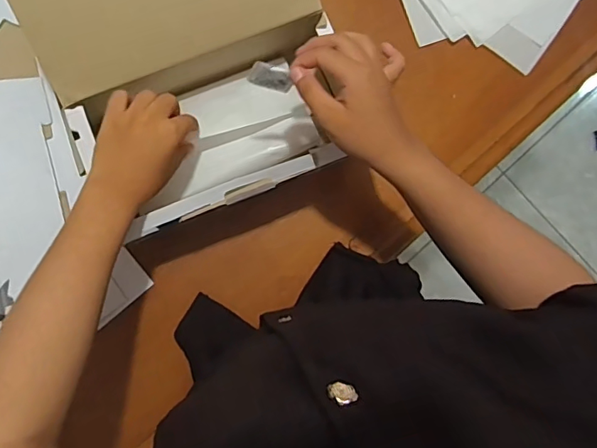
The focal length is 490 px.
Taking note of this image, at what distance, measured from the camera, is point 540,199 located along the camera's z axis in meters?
1.321

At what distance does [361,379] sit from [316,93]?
221mm

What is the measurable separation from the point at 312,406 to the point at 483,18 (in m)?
0.510

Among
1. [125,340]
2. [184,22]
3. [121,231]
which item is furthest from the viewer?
[125,340]

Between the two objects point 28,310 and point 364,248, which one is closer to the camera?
point 28,310

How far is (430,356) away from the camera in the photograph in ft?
0.920

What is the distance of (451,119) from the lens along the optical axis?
23.40 inches

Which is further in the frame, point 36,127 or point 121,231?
point 36,127

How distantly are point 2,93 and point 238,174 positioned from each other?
267 mm

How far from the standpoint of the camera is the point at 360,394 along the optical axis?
0.266 meters

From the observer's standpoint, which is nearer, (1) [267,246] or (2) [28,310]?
(2) [28,310]

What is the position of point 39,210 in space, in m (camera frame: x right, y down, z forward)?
(-0.274, -0.015, 0.500)

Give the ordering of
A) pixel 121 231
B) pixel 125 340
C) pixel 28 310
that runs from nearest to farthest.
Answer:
pixel 28 310 < pixel 121 231 < pixel 125 340

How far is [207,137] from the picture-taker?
0.517 meters

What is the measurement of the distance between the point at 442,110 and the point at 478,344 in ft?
1.241

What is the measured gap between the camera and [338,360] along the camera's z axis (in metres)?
0.288

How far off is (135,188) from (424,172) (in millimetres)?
236

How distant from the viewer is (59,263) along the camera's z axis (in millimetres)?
361

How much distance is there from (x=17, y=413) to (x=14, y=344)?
0.043 meters

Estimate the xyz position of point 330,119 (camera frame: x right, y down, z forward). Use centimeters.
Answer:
(2.5, -8.6, 39.6)

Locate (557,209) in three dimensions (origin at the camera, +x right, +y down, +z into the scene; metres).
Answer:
(0.650, -0.048, 1.322)

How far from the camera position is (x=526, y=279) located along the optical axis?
1.313 ft

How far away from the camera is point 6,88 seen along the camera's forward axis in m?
0.489
